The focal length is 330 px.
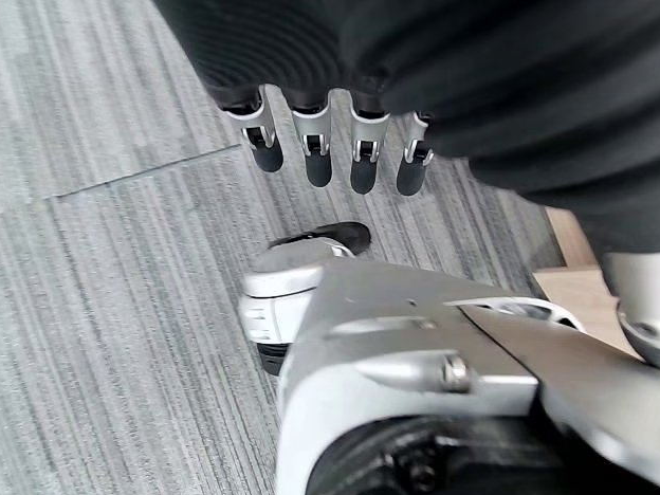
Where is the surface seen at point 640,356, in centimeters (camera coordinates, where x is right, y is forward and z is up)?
(8.4, 8.5, -3.0)

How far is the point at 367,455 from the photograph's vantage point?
0.069 meters

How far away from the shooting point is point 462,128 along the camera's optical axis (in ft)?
0.210

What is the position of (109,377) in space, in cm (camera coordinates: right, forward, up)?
(-36.2, 54.7, -21.4)

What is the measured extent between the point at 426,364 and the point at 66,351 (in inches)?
26.24

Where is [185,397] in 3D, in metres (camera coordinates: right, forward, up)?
(-0.242, 0.553, -0.252)

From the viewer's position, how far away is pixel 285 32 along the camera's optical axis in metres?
0.064

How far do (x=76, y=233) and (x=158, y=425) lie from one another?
34.7 centimetres

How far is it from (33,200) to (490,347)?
72.3cm

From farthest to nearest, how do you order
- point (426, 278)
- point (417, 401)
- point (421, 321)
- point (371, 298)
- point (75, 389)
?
point (75, 389) > point (426, 278) > point (371, 298) > point (421, 321) > point (417, 401)

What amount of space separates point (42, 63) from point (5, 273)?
1.179ft

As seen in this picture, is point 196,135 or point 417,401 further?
point 196,135

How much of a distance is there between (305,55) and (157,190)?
0.593 m

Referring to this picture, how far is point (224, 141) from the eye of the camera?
1.966 ft

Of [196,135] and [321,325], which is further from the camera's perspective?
[196,135]

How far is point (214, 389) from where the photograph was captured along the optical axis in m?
0.558

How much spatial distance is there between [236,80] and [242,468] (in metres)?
0.634

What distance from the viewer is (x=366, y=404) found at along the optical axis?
7.7 centimetres

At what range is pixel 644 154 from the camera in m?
0.056

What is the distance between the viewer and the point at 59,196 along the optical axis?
1.866 ft

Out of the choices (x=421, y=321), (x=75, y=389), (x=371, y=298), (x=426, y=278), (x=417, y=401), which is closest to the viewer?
(x=417, y=401)

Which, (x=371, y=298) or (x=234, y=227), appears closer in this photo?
(x=371, y=298)

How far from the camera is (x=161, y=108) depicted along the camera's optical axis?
0.597 m
